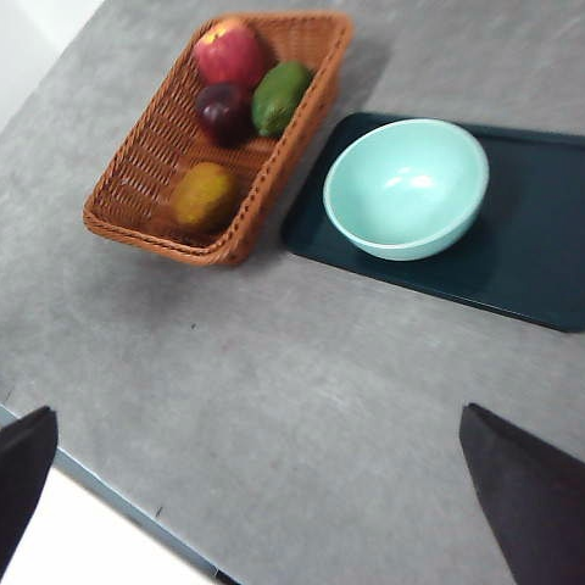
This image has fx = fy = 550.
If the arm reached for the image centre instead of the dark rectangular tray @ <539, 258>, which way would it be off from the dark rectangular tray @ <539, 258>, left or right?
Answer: left
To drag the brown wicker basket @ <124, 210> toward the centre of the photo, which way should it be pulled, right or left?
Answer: right
